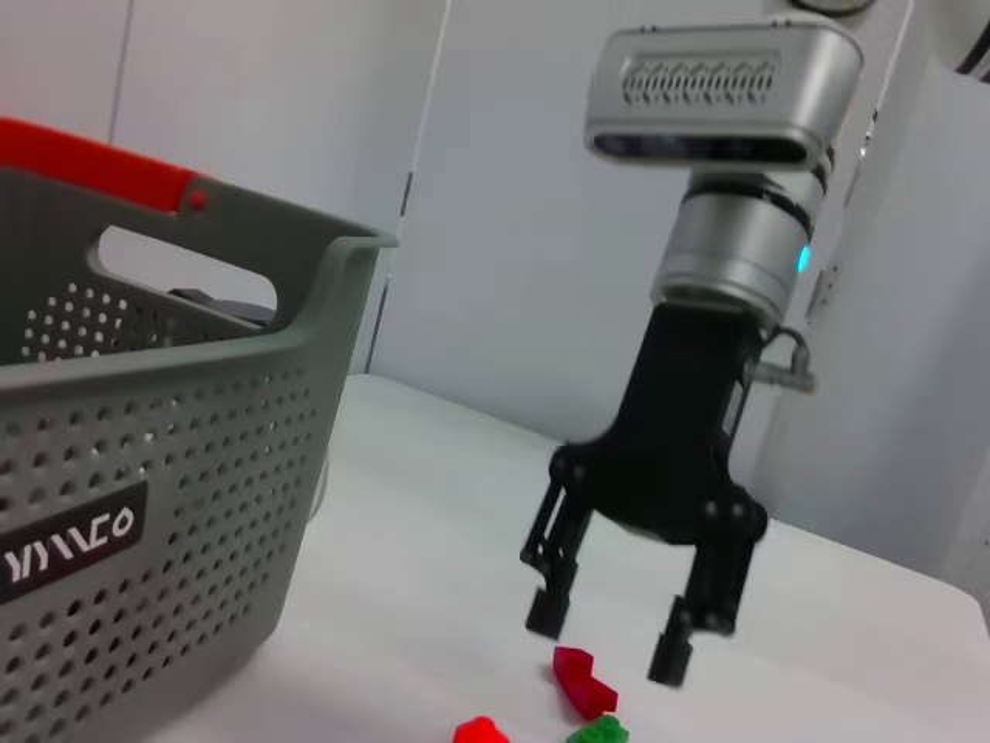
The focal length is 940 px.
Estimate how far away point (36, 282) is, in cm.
49.1
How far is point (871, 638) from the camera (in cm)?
62.9
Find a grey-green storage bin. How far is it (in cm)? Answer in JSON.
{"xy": [166, 421], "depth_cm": 29.0}
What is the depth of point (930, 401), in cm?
84.6
